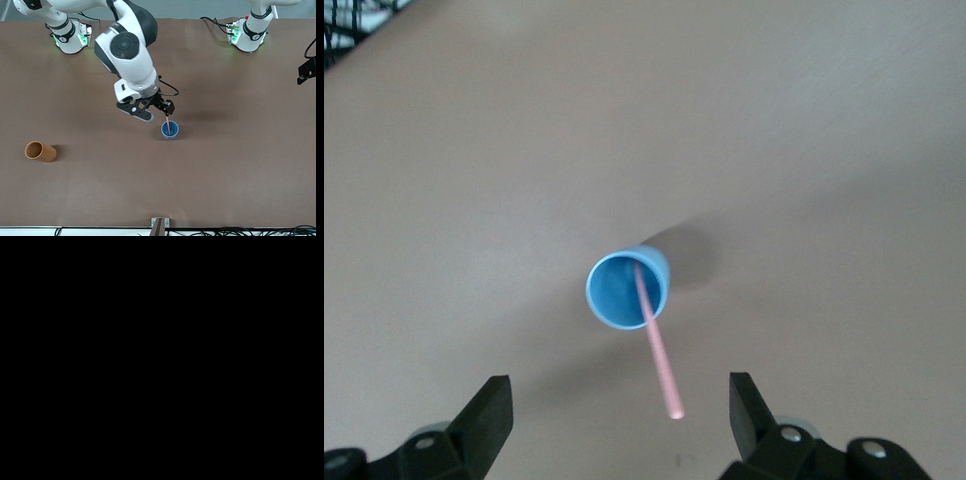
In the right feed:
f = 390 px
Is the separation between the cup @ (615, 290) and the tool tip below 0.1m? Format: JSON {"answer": false}
